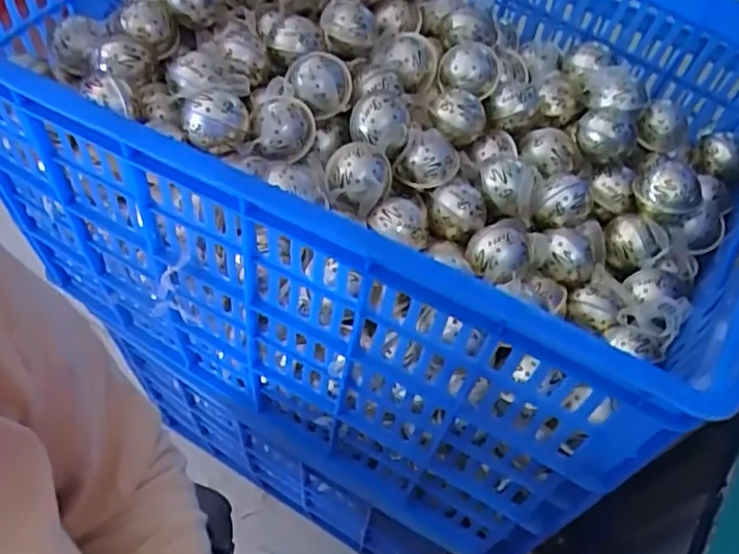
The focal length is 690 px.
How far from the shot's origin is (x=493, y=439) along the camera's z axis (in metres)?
0.575

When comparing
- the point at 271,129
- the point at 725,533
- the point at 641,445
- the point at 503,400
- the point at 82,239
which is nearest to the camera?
the point at 725,533

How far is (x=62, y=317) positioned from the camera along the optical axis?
12.26 inches

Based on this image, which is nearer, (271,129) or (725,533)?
(725,533)

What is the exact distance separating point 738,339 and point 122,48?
55.4cm

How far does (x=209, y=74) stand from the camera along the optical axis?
2.029ft

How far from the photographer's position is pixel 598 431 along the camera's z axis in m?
0.490

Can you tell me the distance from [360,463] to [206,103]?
0.403m

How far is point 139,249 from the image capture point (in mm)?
639

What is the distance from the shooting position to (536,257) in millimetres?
633

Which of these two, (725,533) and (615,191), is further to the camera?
(615,191)

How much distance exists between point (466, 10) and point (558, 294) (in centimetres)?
33.2

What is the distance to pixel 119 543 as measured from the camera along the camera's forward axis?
0.334m

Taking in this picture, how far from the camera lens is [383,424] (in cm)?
66.0

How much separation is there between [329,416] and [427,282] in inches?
11.09

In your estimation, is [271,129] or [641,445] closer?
[641,445]

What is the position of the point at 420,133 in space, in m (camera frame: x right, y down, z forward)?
(0.048, -0.135, 0.655)

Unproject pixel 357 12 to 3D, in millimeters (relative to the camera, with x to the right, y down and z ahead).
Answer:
(-12, -267, 701)

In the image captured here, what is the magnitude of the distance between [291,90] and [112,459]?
0.383m

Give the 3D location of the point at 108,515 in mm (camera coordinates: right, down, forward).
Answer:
(-127, 116, 338)

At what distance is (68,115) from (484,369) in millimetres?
343

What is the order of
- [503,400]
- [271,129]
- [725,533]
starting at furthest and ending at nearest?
[271,129], [503,400], [725,533]

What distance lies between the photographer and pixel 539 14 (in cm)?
79.6
